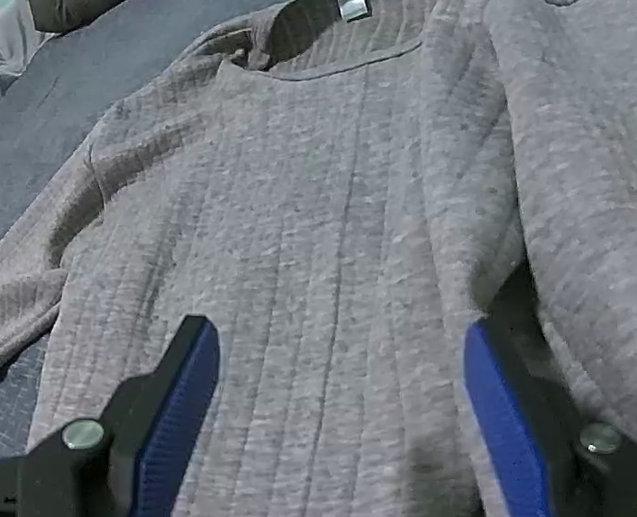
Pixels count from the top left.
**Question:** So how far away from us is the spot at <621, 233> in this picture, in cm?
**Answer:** 14.3 cm.

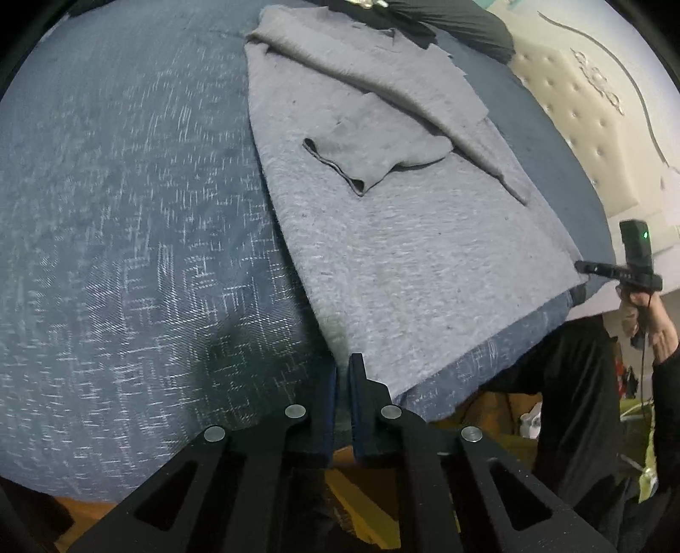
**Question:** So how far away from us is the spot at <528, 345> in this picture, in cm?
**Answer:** 25.8 cm.

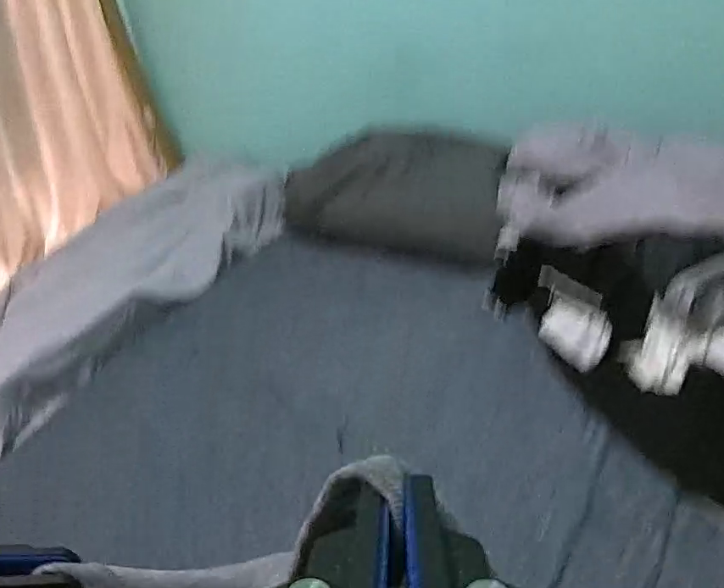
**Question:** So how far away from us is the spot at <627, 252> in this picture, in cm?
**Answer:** 69.7 cm.

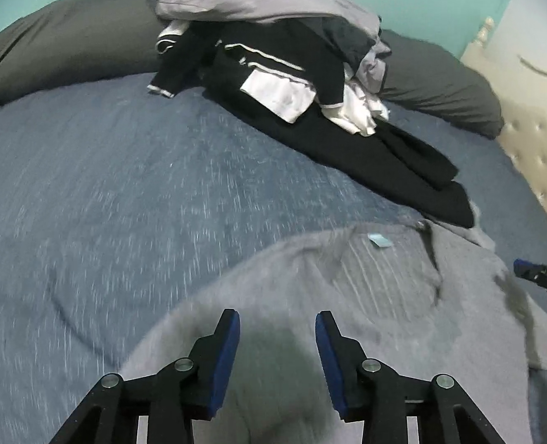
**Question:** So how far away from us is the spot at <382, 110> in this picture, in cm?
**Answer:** 45.2 cm.

